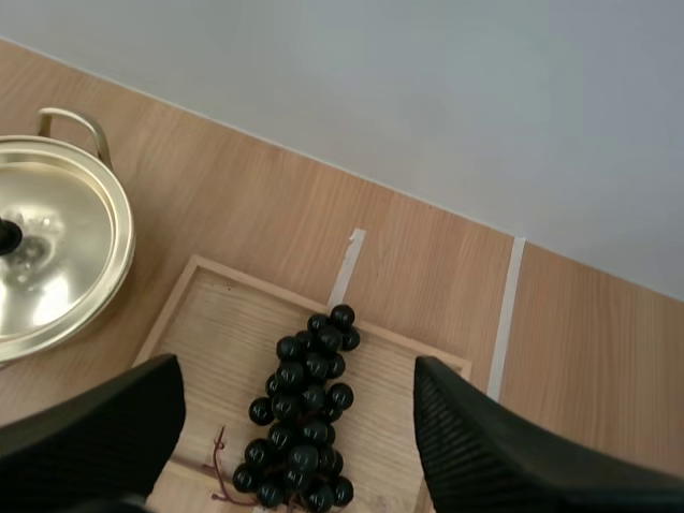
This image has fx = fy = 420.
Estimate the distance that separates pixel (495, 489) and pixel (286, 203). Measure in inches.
About 14.6 in.
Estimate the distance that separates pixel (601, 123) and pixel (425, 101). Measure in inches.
About 4.9 in.
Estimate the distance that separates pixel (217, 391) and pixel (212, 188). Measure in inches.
About 7.6 in.
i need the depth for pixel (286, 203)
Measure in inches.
About 16.4 in.
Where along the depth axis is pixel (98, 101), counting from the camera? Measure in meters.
About 0.424 m.
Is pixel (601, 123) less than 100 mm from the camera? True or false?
False.
